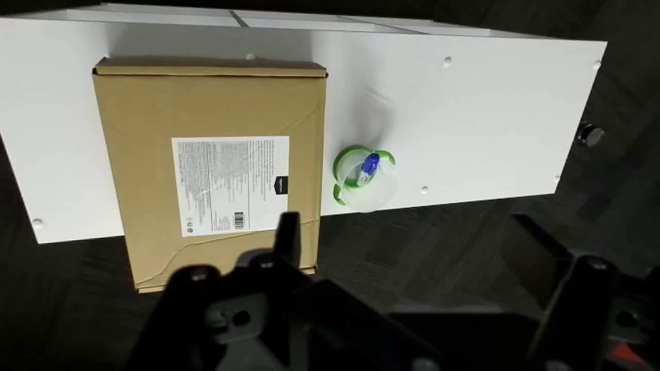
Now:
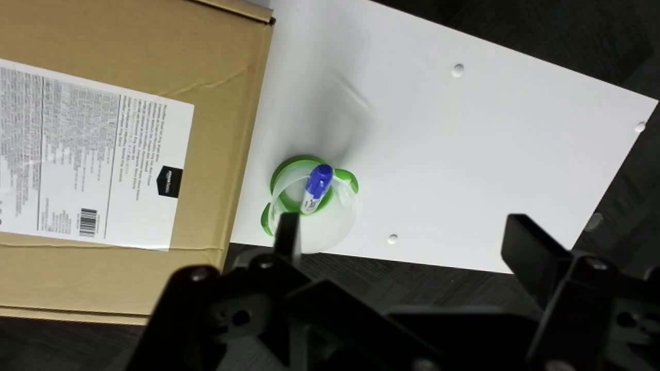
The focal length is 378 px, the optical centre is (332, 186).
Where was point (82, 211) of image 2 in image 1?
[235, 214]
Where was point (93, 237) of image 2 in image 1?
[242, 229]
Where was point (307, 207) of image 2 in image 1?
[362, 181]
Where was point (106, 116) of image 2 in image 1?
[241, 155]
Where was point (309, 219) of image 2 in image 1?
[364, 189]
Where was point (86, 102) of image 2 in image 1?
[230, 150]
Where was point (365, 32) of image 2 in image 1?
[378, 54]
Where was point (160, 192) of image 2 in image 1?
[276, 193]
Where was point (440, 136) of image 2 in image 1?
[444, 110]
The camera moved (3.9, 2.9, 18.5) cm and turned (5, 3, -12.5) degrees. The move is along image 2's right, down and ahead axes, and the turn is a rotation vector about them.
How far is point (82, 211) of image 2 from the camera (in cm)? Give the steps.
Match in image 1: (235, 214)
Lens distortion: small
Without the rotation = (235, 214) rotated by (-5, -3, 12.5) degrees = (205, 223)
Disparity in x = 205 - 82 = 123 px
Pixels from centre = 205 - 332 = -127 px
Depth = (focal length × move right - pixels from centre × move ahead) / disparity = (378 × 3.9 - (-127) × 18.5) / 123 = (1474.2 - (-2349.5)) / 123 = 3823.7 / 123 = 31.1 cm
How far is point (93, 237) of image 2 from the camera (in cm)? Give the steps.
Match in image 1: (242, 229)
Lens distortion: small
Without the rotation = (242, 229) rotated by (-5, -3, 12.5) degrees = (209, 240)
Disparity in x = 209 - 93 = 116 px
Pixels from centre = 209 - 332 = -123 px
Depth = (focal length × move right - pixels from centre × move ahead) / disparity = (378 × 3.9 - (-123) × 18.5) / 116 = (1474.2 - (-2275.5)) / 116 = 3749.7 / 116 = 32.3 cm
